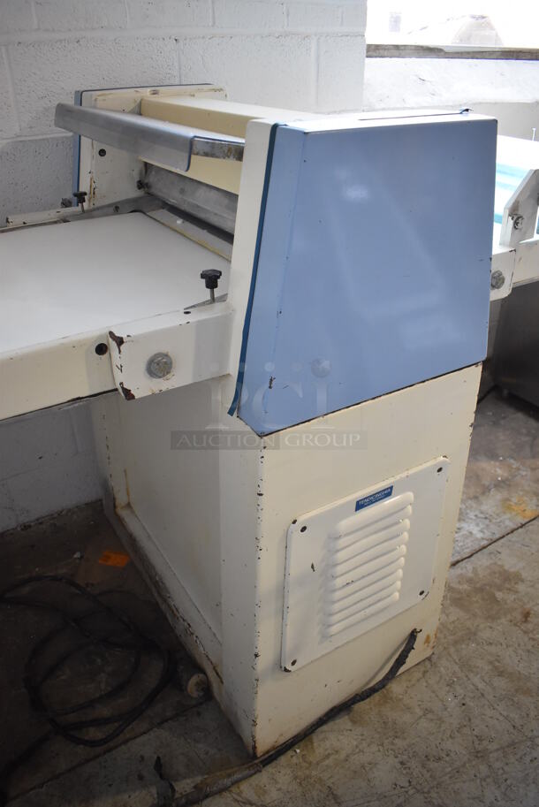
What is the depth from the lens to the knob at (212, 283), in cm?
77.6
